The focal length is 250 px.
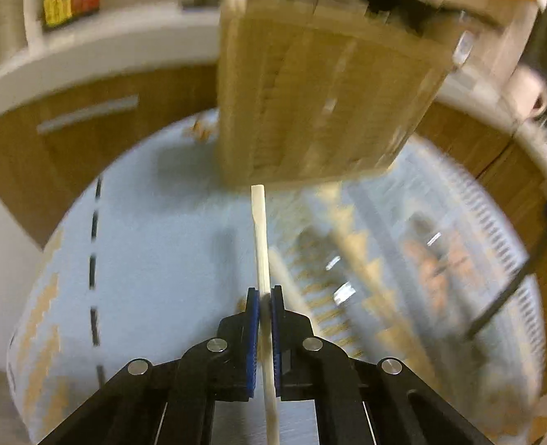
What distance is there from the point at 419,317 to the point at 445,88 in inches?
16.84

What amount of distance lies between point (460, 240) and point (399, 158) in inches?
4.91

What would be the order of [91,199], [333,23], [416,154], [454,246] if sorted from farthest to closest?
[416,154]
[454,246]
[91,199]
[333,23]

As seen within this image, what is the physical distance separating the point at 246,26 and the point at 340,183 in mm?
168

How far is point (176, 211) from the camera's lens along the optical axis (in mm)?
189

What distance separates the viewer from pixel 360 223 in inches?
8.34

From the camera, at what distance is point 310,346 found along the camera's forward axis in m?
0.076

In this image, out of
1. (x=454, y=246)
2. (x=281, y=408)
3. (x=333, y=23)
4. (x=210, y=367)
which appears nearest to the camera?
(x=210, y=367)

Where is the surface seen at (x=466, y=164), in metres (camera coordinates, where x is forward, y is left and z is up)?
(0.644, -0.636, 0.198)

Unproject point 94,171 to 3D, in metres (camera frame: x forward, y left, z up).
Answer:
(0.291, 0.254, 0.075)

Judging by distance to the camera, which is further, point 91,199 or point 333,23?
point 91,199

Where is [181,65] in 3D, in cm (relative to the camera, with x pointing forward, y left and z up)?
(22.5, 9.8, 17.1)

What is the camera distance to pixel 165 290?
15.3 cm

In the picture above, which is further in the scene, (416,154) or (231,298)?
(416,154)

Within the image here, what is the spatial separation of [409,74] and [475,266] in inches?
8.23

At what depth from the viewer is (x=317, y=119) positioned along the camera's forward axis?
0.163m

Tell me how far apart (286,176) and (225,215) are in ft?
0.192

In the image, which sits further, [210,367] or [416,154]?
[416,154]

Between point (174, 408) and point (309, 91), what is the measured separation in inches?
6.51

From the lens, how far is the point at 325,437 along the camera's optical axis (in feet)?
0.147

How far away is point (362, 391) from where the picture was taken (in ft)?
0.206

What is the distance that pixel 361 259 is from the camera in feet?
0.629

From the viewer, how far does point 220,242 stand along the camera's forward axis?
0.592 ft
